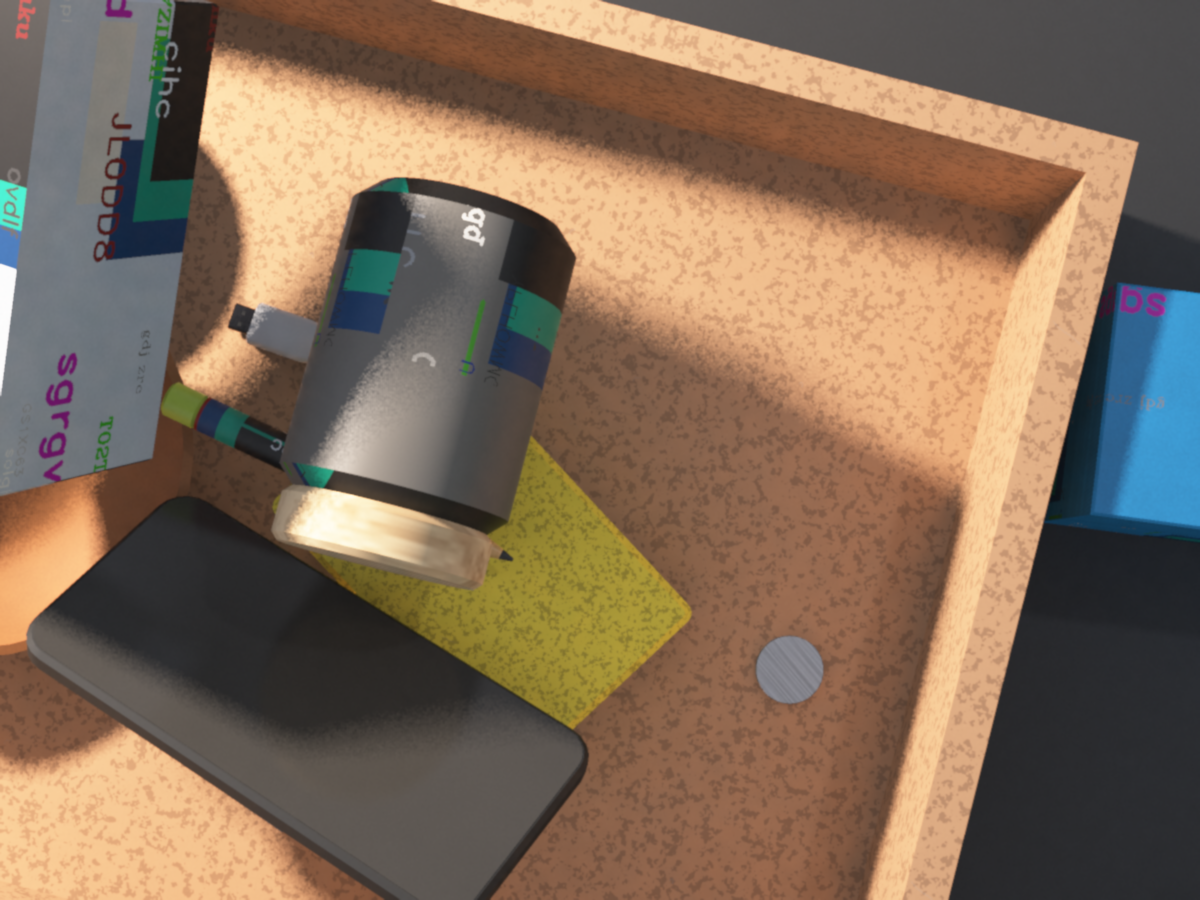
How far away from the viewer does the plug located at (x=275, y=330) sit? In m, please.
~0.614 m

So how far is the coin located at (x=789, y=669) from the plug located at (x=275, y=330)? In m, please.
~0.187 m

Estimate how far the phone located at (x=310, y=705) lies from the jar located at (x=423, y=380) in the physical scene. In m, please.
~0.100 m

From where this photo was taken, how far away is the jar located at (x=423, y=380)? In m, please.
~0.515 m

what depth is the surface at (x=281, y=704) at
In m, please.
~0.548 m

The surface at (x=281, y=704) to the surface at (x=794, y=277), how far? In m, please.
~0.205 m

